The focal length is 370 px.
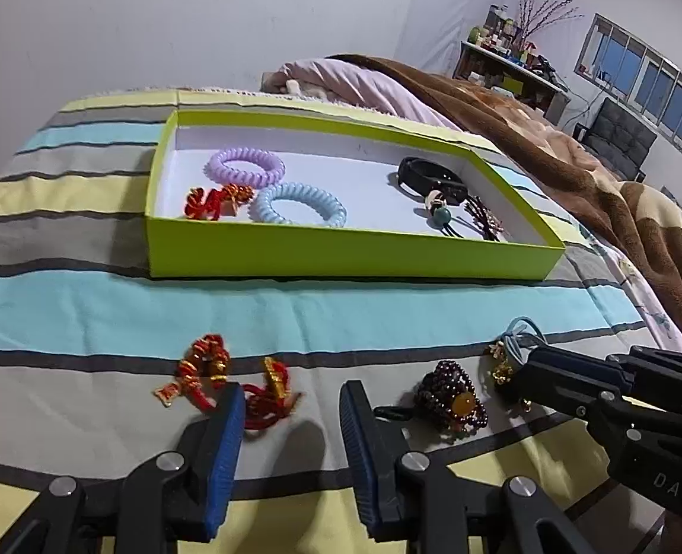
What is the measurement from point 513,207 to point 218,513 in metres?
0.315

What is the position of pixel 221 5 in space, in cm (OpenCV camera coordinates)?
(-37.2, -96.2, 96.3)

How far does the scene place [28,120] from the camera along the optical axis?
743 mm

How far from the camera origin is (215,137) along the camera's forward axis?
0.261 metres

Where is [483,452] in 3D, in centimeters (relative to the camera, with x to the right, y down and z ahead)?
(6.7, 7.7, 14.2)

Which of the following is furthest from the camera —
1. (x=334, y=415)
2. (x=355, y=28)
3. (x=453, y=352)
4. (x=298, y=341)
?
(x=355, y=28)

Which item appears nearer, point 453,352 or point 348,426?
point 348,426

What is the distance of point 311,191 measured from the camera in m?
0.233

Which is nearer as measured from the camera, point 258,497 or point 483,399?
point 258,497

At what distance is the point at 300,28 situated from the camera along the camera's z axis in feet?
4.094

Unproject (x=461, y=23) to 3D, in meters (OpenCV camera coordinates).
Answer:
(0.846, -1.649, 1.874)

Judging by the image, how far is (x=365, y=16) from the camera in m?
1.403

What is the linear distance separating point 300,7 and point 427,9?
0.884 m

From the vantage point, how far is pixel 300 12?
46.89 inches

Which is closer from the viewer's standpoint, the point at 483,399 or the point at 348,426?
the point at 348,426

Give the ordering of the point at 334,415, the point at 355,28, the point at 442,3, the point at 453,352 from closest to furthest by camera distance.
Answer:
the point at 334,415, the point at 453,352, the point at 355,28, the point at 442,3

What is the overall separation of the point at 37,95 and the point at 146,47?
389 millimetres

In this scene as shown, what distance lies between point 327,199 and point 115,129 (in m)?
0.210

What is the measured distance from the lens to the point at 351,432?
0.098 m

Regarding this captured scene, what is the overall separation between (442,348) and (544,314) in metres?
0.108

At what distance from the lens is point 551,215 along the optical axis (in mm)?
370

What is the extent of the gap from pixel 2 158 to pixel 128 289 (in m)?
1.196

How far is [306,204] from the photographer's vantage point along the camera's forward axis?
233 mm
